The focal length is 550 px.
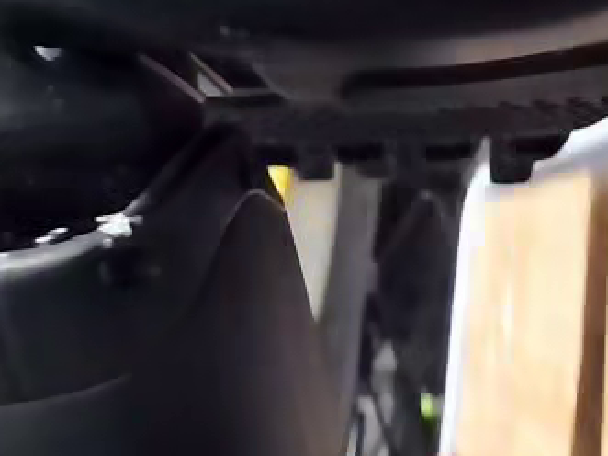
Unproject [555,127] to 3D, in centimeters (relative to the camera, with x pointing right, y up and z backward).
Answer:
(3.5, 1.4, -7.5)

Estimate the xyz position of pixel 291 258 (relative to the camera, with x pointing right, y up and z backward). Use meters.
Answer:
(-0.002, -0.004, -0.074)

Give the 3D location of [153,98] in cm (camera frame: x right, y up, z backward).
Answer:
(-1.6, 1.3, -5.9)

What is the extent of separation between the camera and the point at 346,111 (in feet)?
0.229

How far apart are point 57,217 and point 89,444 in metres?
0.024

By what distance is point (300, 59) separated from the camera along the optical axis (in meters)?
0.057

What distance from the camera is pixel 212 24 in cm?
5.3

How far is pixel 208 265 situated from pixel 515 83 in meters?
0.040

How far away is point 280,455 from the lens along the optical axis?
0.068 metres

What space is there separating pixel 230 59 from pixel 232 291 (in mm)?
25

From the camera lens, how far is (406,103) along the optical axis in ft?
0.222

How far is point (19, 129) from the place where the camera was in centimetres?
6.0

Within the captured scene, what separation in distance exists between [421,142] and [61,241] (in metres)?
0.050

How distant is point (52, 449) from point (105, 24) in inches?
1.61

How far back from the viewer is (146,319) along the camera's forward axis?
5.4 centimetres

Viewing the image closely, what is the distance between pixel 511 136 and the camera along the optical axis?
80mm

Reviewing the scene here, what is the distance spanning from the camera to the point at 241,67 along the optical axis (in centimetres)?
6.1
